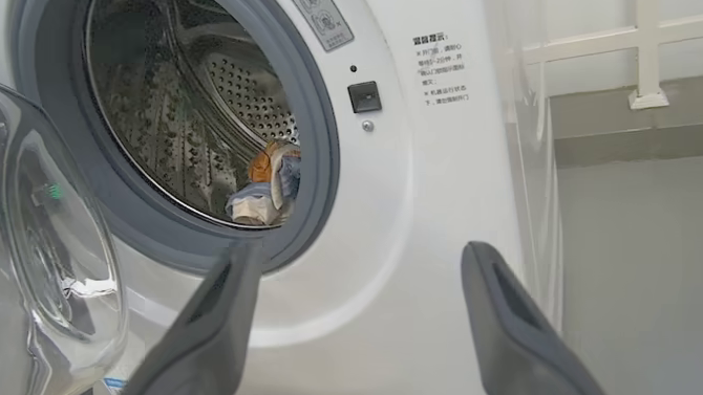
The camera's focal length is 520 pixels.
Q: Which object lies further away from the lens, point (x=450, y=310) or point (x=222, y=88)?
A: Point (x=222, y=88) is further away.
Q: Who's closer to the camera, point (x=347, y=71) or point (x=588, y=221)?
A: It looks like point (x=347, y=71) is nearer.
Q: Quick one: how much further out is point (x=261, y=350) than point (x=313, y=58)?
A: Approximately 0.164 m.
Q: Distance of point (x=455, y=39) from the lens?
A: I'd say 0.303 m.
Q: Roughly how far is point (x=222, y=88) from point (x=347, y=71) in the actual scene?
A: Roughly 0.437 m in a straight line.
